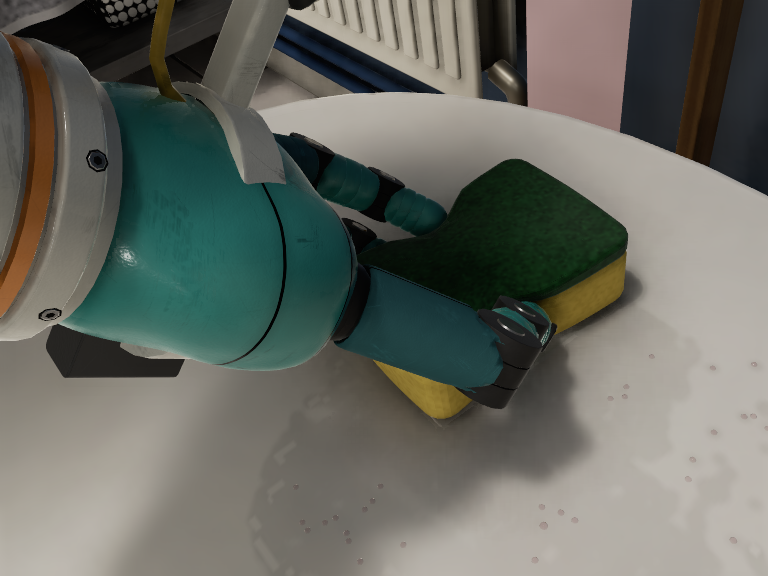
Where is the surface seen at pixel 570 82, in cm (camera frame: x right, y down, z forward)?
(14.6, -16.1, 55.3)

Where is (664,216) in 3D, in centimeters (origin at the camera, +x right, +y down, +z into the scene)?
(11.8, -3.0, 29.6)

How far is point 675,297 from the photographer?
0.266m

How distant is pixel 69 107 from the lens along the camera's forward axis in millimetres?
123

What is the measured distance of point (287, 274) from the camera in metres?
0.144

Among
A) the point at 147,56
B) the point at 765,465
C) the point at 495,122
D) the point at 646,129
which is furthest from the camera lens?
the point at 147,56

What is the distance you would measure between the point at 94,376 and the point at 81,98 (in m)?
0.073

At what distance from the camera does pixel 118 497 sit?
24.4 centimetres

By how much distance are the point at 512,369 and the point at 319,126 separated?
0.786 feet

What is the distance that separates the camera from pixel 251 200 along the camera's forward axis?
0.476 ft

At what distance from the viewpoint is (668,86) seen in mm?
640

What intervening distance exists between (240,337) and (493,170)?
167 millimetres

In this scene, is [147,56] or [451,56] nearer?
[451,56]

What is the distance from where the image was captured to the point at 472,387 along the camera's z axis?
187 millimetres

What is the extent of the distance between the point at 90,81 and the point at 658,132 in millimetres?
643

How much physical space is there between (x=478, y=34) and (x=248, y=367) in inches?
22.86

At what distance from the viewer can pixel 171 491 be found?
242 millimetres

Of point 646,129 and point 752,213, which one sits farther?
point 646,129

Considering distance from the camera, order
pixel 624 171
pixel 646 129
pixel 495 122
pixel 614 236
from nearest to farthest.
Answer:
pixel 614 236, pixel 624 171, pixel 495 122, pixel 646 129

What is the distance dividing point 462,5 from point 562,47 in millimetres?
145

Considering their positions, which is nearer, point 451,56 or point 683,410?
point 683,410

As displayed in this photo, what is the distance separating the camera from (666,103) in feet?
2.140

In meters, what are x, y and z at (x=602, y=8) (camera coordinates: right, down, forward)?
(0.151, -0.194, 0.489)
